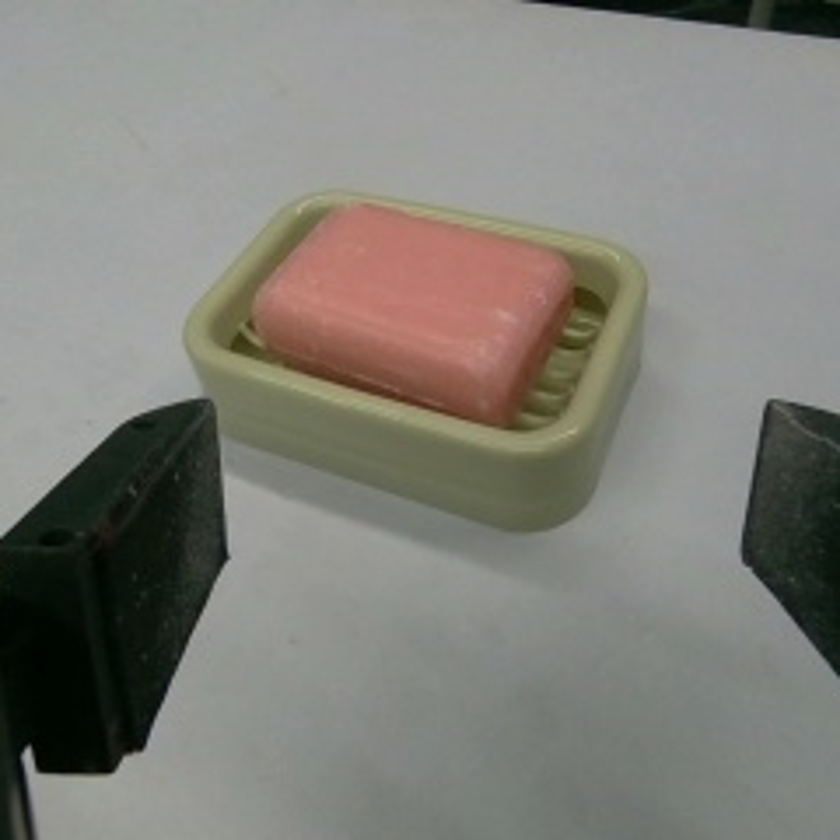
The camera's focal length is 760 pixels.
the soap located at <418, 309> actual length (millimetres): 78
depth of the soap located at <418, 309> (millimetres): 197
